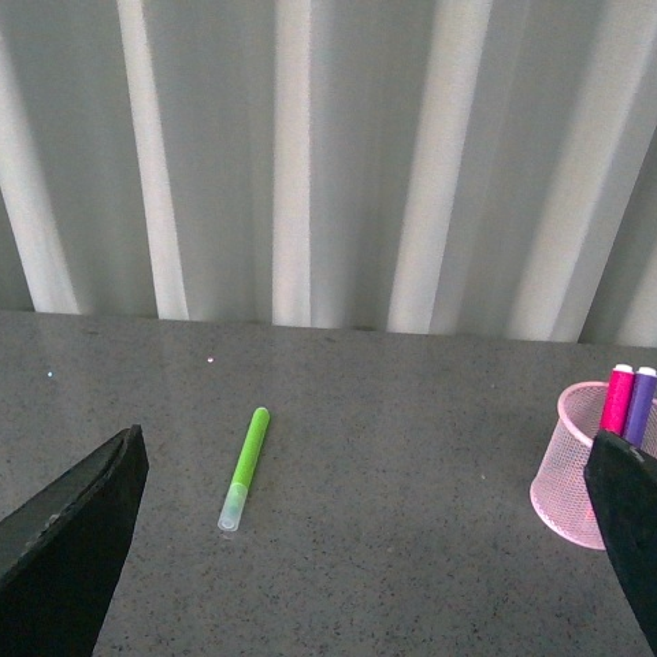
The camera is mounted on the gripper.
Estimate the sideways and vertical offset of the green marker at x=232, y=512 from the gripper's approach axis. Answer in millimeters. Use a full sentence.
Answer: In the end effector's frame, pointing the fingers straight at the green marker at x=232, y=512 calls for a shift of 71 millimeters to the left and 263 millimeters down.
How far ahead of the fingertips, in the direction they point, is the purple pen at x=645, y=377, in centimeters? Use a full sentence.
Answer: Looking down the gripper's axis, the fingertips are behind the purple pen at x=645, y=377 by 23.6 centimeters.
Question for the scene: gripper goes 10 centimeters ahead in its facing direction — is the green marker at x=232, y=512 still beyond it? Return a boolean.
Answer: True
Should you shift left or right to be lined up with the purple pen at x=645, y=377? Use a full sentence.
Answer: Relative to my fingers, the purple pen at x=645, y=377 is on my right.
